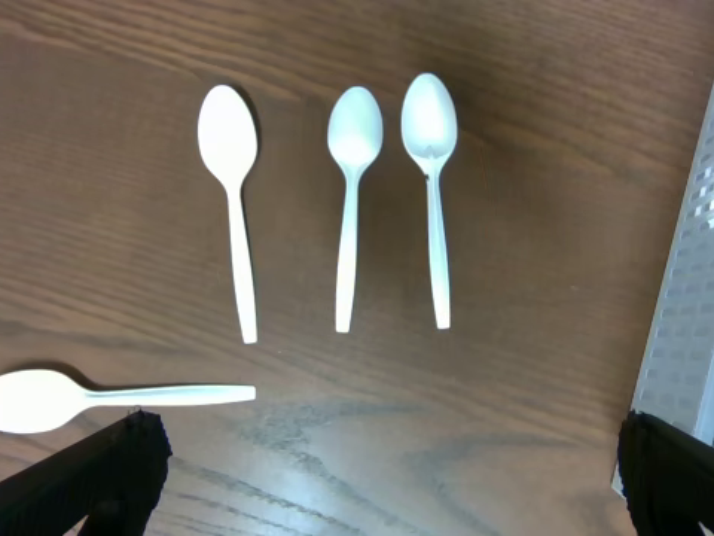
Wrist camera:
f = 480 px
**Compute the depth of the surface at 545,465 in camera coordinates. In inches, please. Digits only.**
11.9

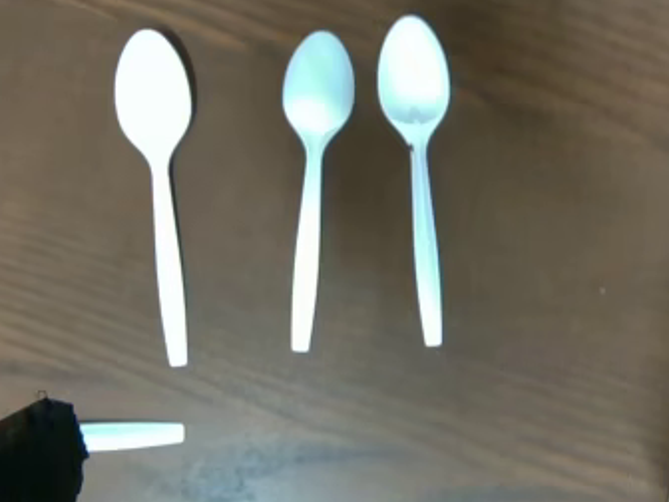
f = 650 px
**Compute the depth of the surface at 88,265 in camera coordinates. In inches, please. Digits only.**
13.1

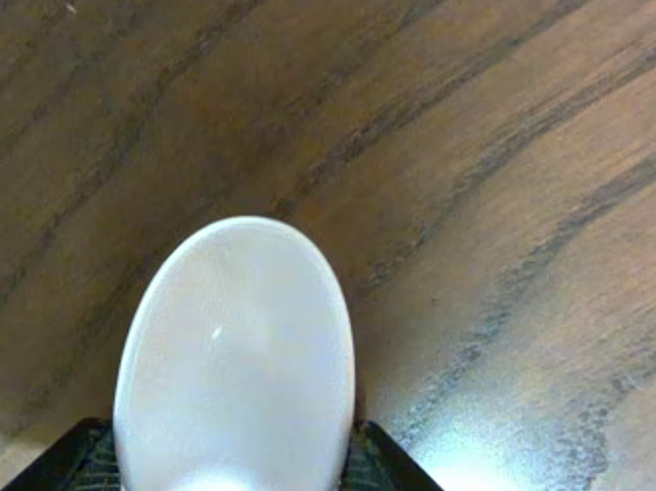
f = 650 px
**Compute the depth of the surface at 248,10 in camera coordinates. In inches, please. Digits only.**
3.4

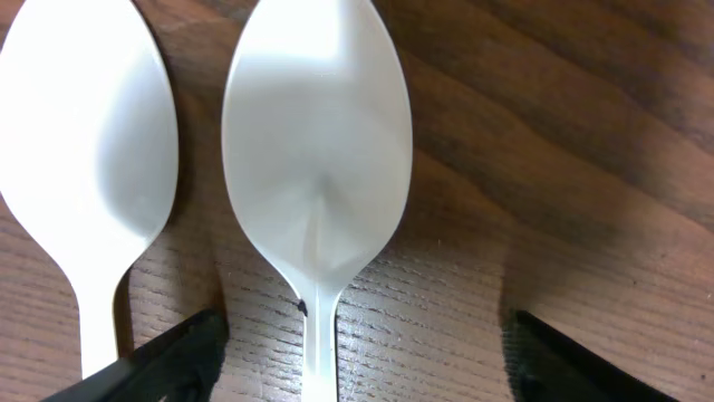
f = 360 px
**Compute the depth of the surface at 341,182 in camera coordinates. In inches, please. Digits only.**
3.0

